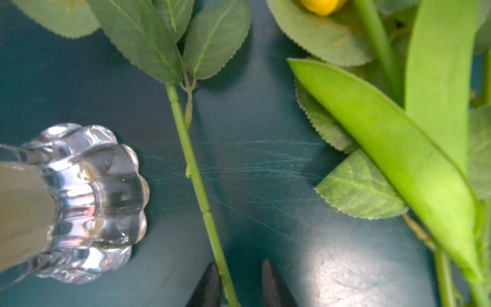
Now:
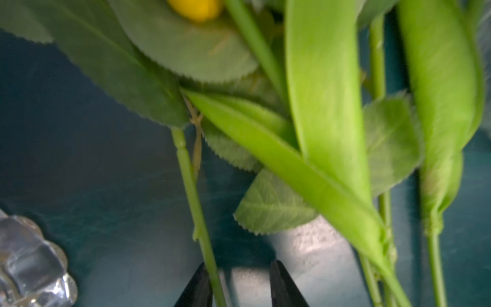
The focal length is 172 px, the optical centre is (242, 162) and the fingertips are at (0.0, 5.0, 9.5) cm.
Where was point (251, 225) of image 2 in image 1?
[335, 199]
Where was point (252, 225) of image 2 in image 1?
[336, 200]
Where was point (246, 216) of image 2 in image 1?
[332, 190]
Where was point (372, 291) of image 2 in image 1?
out of view
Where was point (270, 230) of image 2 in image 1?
[353, 210]
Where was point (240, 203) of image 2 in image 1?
[326, 177]
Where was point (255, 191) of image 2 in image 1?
[348, 167]
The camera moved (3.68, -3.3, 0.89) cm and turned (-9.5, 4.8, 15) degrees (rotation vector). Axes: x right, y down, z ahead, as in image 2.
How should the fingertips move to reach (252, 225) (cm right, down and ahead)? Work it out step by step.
Same point in image 1: (336, 200)
Lens distortion: small
Corrected for the turn = (336, 200) rotated by (9.5, -4.8, -15) degrees = (320, 148)
Shift in y = 148 − 225 = -77 px
Pixels from centre = 148 − 162 = -14 px
Depth = (focal length × move down − pixels from centre × move ahead) ÷ shift = (172 × (-3.3) − (-14) × 0.89) ÷ (-77) = (-567.6 − (-12.46)) ÷ (-77) = -555.14 ÷ (-77) = 7.2 cm
Right of the camera ≈ 0.4 cm
Down from the camera ≈ 2.4 cm
From the fingertips = (right, down, depth) − fingertips = (0.4, 2.4, 7.2) − (0.0, 5.0, 9.5) = (0.4, -2.6, -2.3) cm
Is that point where the fingertips would close? no
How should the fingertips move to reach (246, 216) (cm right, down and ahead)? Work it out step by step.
Same point in image 1: (332, 190)
Lens distortion: small
Corrected for the turn = (332, 190) rotated by (9.5, -4.8, -15) degrees = (315, 140)
Shift in y = 140 − 216 = -76 px
Pixels from centre = 140 − 162 = -22 px
Depth = (focal length × move down − pixels from centre × move ahead) ÷ shift = (172 × (-3.3) − (-22) × 0.89) ÷ (-76) = (-567.6 − (-19.58)) ÷ (-76) = -548.02 ÷ (-76) = 7.2 cm
Right of the camera ≈ 0.2 cm
Down from the camera ≈ 2.1 cm
From the fingertips = (right, down, depth) − fingertips = (0.2, 2.1, 7.2) − (0.0, 5.0, 9.5) = (0.2, -2.9, -2.3) cm
Is that point where the fingertips would close? no
